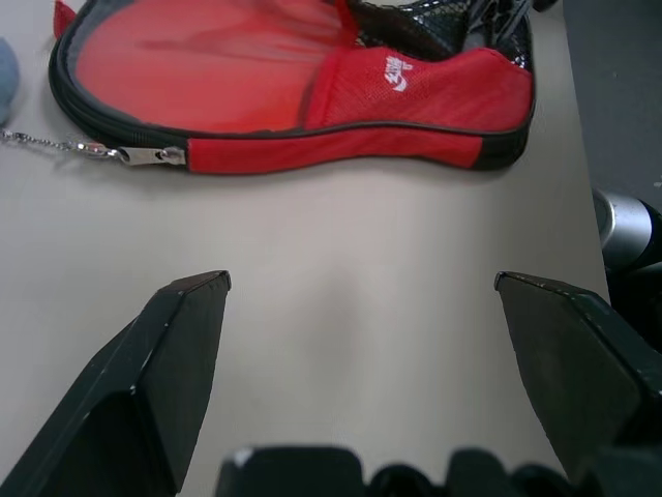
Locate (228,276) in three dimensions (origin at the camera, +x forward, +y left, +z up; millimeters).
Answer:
(108, 27, -7)

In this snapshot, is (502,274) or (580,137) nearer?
(502,274)

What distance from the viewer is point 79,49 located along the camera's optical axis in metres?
0.236

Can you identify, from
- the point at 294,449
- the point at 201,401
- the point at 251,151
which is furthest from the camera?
the point at 251,151

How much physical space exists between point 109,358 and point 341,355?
12.7cm

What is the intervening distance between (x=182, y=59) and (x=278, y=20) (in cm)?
7.4

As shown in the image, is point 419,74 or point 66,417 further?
point 419,74

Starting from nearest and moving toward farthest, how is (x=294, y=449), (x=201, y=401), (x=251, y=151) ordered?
(x=294, y=449)
(x=201, y=401)
(x=251, y=151)

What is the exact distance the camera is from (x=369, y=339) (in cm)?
18.5

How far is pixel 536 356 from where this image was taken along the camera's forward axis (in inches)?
3.28

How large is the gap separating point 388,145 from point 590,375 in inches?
6.90

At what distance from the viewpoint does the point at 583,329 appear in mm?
68

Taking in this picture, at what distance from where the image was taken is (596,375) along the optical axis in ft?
0.214

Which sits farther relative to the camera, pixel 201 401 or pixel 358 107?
pixel 358 107

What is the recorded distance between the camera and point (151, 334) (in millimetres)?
65

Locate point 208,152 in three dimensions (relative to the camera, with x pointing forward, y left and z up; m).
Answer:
(0.205, 0.062, 0.049)

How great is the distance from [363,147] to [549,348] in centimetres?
16.4

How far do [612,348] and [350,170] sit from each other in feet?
0.577

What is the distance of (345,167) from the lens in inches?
8.89

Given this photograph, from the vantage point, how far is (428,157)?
9.07 inches

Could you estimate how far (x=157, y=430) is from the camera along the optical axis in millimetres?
61

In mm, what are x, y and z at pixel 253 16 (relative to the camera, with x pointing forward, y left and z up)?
(270, 52, 157)

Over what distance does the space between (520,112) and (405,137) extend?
7.9 cm
